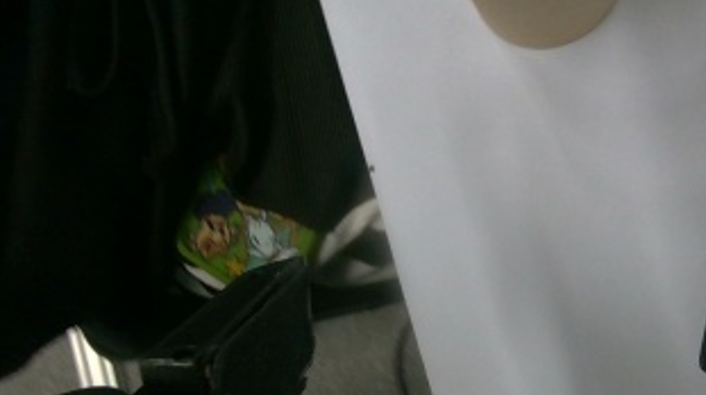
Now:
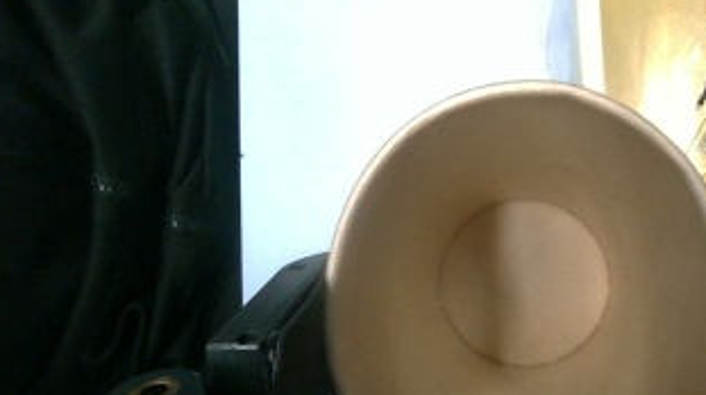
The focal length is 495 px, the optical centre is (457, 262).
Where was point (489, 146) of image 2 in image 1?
out of view
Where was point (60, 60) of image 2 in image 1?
out of view
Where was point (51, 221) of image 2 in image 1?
out of view
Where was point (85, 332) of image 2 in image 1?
[62, 21]
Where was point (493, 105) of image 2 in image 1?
out of view
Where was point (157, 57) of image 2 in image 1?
out of view
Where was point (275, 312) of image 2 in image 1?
on the gripper
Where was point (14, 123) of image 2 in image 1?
out of view
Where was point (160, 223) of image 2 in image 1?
out of view
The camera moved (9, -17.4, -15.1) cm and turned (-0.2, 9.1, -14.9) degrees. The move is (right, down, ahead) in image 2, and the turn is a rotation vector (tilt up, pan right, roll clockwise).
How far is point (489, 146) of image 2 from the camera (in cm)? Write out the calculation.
In image 1: out of view, so can't triangulate
Estimated depth ≈ 9.2 cm
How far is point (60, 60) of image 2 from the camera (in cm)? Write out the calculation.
In image 1: out of view, so can't triangulate
Estimated depth ≈ 30.1 cm
